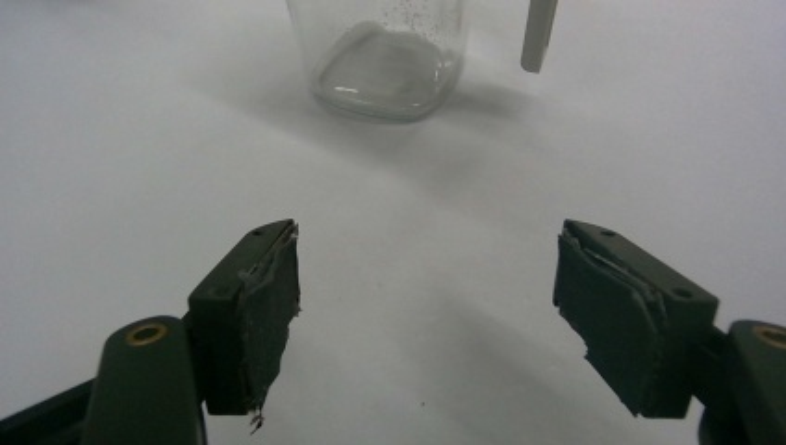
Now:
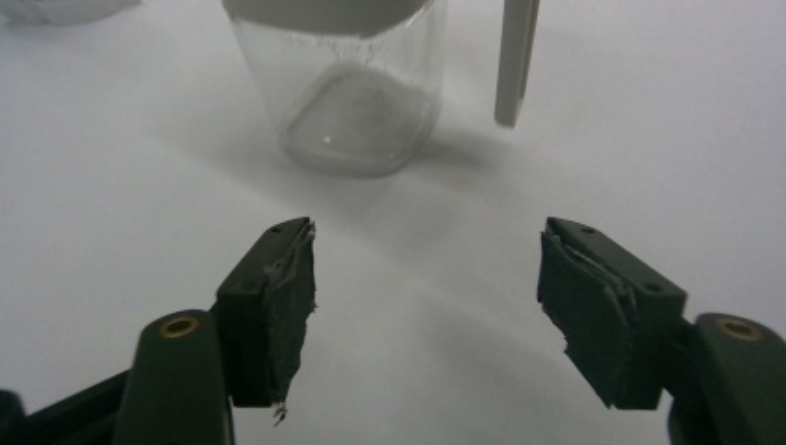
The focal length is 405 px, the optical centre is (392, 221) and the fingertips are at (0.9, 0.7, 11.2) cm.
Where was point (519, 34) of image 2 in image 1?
out of view
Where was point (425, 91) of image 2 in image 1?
[451, 49]
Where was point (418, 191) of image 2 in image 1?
[442, 140]
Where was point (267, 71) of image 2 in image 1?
[304, 23]
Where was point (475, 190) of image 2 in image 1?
[498, 141]
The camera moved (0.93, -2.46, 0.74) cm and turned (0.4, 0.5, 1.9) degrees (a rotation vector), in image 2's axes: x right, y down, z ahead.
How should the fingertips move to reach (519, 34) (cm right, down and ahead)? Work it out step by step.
Same point in image 1: out of view, so can't triangulate
Depth ≈ 14.6 cm
Right of the camera = (x - centre x) · depth / focal length = (519 - 392) · 14.6 / 405 = 4.6 cm
Down from the camera = (y - centre y) · depth / focal length = (34 - 221) · 14.6 / 405 = -6.7 cm
Offset = (right, down, depth) - fingertips = (4.6, -6.7, 14.6) - (0.9, 0.7, 11.2) = (3.7, -7.4, 3.4) cm
Between the fingers? no
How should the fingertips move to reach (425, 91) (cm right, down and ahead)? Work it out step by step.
Same point in image 1: (451, 49)
Lens distortion: small
Without the rotation = (451, 49) rotated by (-0.4, -0.5, -1.9) degrees = (442, 51)
Shift in y = 51 - 91 = -40 px
Pixels from centre = 51 - 221 = -170 px
Depth = (focal length · move down - pixels from centre · move ahead) / shift = (405 · (-2.46) - (-170) · 0.74) / (-40) = (-996.3 - (-125.8)) / (-40) = -870.5 / (-40) = 21.8 cm
Right of the camera = (x - centre x) · depth / focal length = (425 - 392) · 21.8 / 405 = 1.8 cm
Down from the camera = (y - centre y) · depth / focal length = (91 - 221) · 21.8 / 405 = -7.0 cm
Offset = (right, down, depth) - fingertips = (1.8, -7.0, 21.8) - (0.9, 0.7, 11.2) = (0.9, -7.7, 10.6) cm
Between the fingers? no
